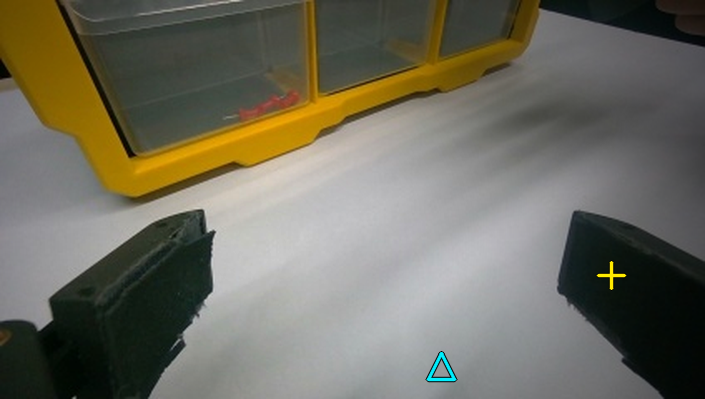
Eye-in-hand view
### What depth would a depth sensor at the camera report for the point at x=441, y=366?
5.8 inches.

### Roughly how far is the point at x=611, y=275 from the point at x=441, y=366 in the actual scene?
3.9 inches.

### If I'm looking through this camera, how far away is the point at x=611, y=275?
2.6 inches.

